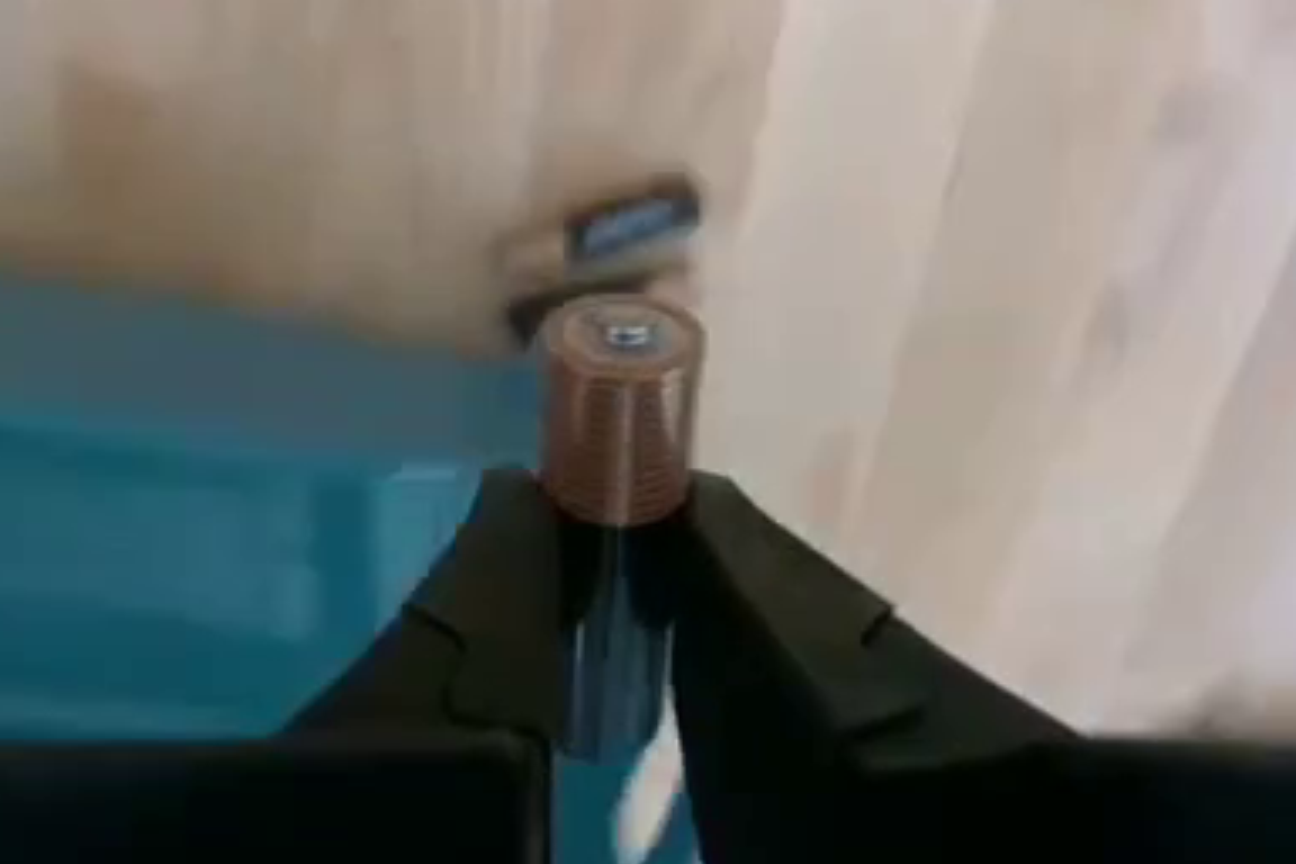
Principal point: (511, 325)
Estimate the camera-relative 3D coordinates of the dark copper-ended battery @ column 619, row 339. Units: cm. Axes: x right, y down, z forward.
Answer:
(0.9, 0.1, 9.5)
